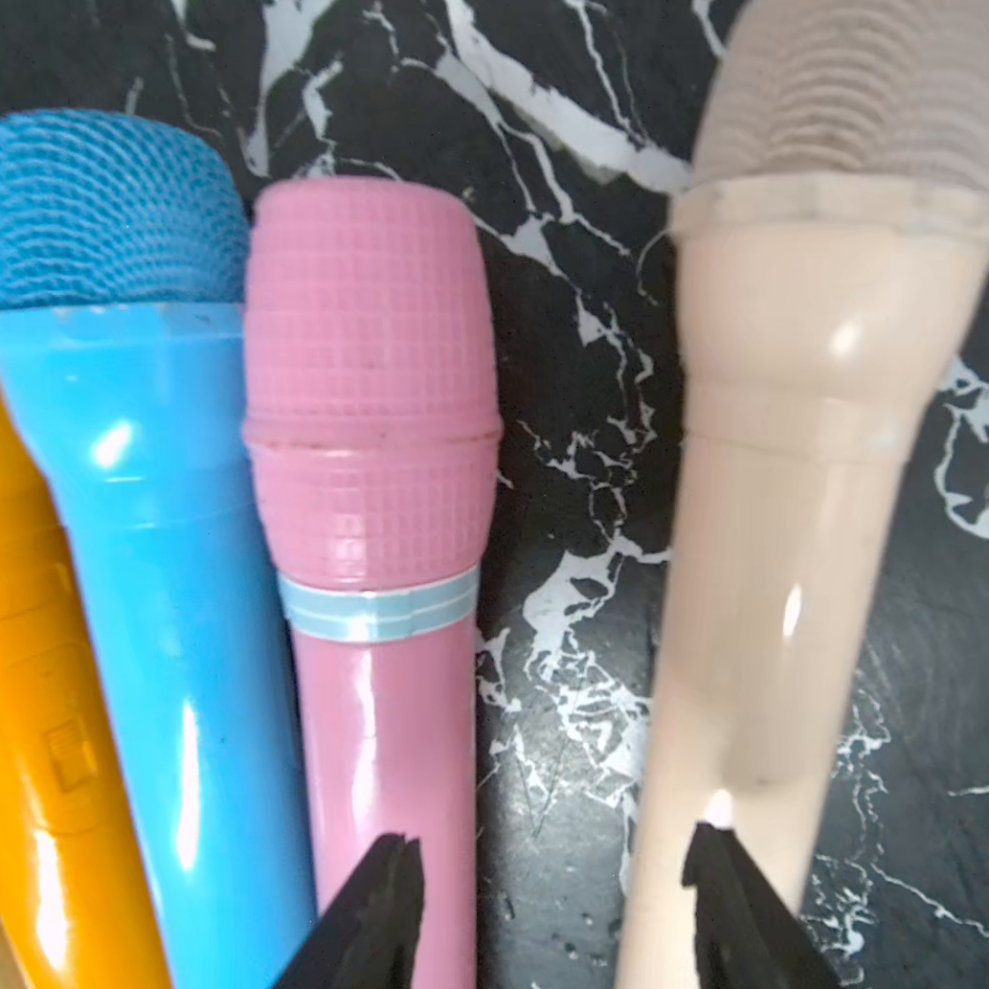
Along the gripper's forward direction, how far do the fingertips have left to the pink microphone seen at (371, 472)?

29 mm

Relative to the TCP, is the pink microphone seen at (371, 472) off to the right? True or false?

False

In gripper coordinates, how is the beige microphone seen at (810, 513) offset from the fingertips?

Right by 38 mm, then up by 42 mm, then forward by 25 mm

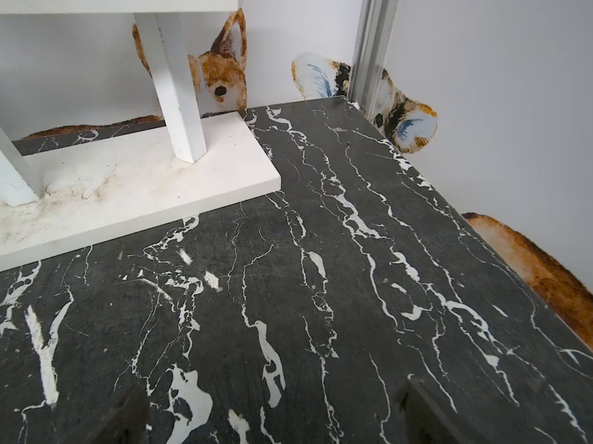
Along the gripper's forward direction, how far do the fingertips have left to the stand seen at (89, 199)?

185 mm

Relative to the TCP, is the stand seen at (89, 199) off to the right? True or false?

False

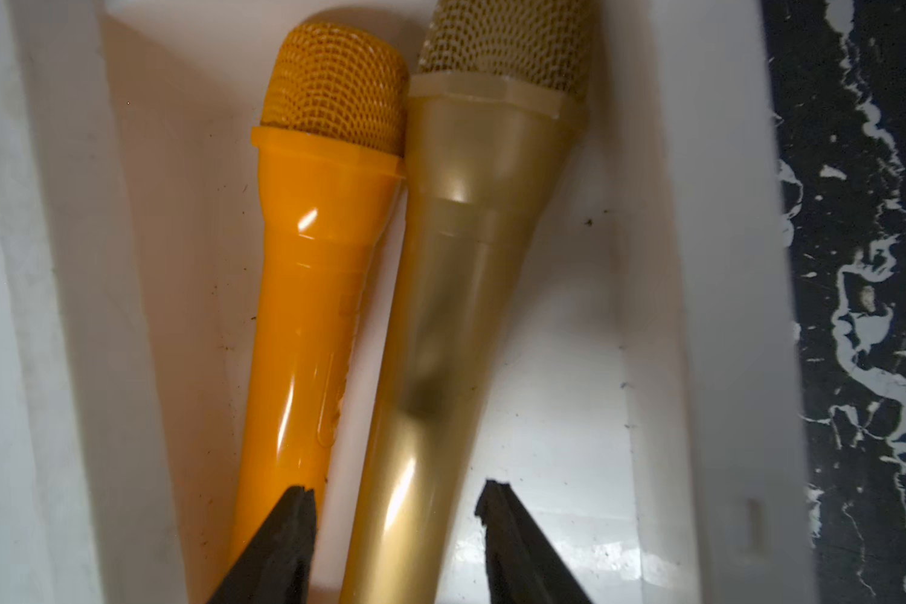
Relative to the TCP, is the open white drawer seen at (716, 282) off to the right? True or false?

True

